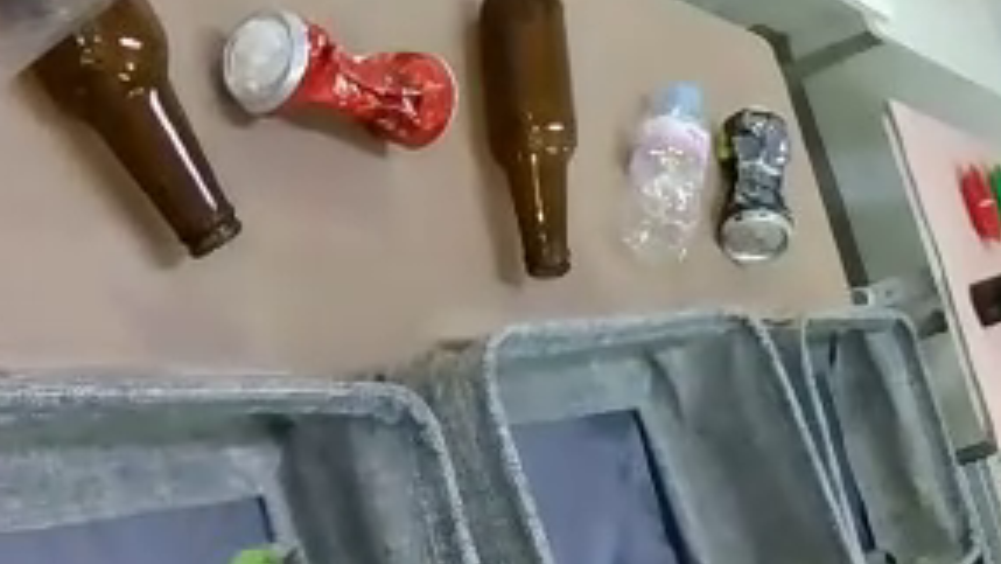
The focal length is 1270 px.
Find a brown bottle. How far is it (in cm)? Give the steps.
Location: (523, 19)
Edges: (488, 134), (575, 124)
Apparent size = sqrt((575 - 488)**2 + (134 - 124)**2) = 88 px
Physical size ~ 5.2 cm
Distance from the camera = focal length * physical size / apparent size = 1270 * 5.2 / 88 = 75.0 cm
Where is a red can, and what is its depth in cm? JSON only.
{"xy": [281, 61], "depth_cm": 56.9}
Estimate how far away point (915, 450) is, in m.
1.055
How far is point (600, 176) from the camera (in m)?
0.879
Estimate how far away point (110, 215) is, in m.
0.505
